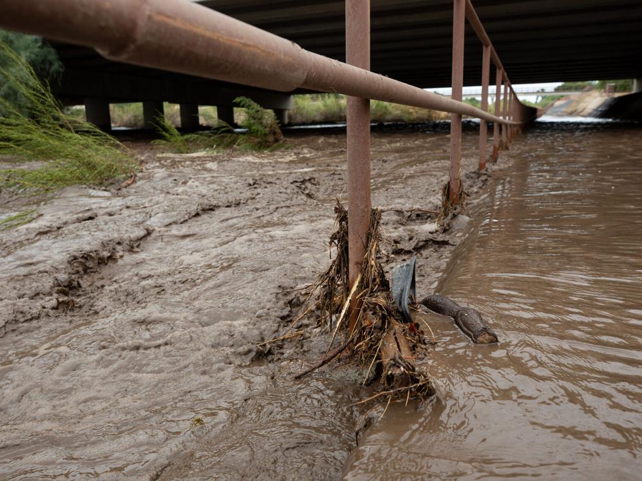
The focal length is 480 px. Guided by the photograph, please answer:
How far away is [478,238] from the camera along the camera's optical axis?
2.36 m

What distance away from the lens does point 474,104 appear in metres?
32.4

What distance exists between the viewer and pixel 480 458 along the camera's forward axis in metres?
0.87

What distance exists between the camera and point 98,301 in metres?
2.24

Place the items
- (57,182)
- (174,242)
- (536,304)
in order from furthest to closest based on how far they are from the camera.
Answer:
(57,182)
(174,242)
(536,304)

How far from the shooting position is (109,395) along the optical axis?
142 centimetres

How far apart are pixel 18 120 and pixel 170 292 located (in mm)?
2989

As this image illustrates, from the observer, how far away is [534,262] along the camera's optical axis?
1891 millimetres

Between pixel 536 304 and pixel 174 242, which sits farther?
pixel 174 242

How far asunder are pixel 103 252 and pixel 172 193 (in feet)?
4.43

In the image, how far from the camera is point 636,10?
10474 mm

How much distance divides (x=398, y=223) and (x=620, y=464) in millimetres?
2173

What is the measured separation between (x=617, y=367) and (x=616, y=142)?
7595 millimetres

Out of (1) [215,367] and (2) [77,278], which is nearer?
(1) [215,367]

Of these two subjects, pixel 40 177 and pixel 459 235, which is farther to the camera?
pixel 40 177

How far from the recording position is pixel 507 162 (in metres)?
5.50

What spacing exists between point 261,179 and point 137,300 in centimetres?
239

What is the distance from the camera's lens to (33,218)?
132 inches

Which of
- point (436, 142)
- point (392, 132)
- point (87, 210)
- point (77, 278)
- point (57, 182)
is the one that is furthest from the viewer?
point (392, 132)

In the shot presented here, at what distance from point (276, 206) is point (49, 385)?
2270mm

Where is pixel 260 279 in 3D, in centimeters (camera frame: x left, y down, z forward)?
(27, 17, 216)

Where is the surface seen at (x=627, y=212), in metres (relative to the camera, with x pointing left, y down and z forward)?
(-1.69, -0.15, 2.64)

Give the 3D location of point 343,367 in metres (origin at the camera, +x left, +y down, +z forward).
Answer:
(-0.06, 0.35, 1.34)
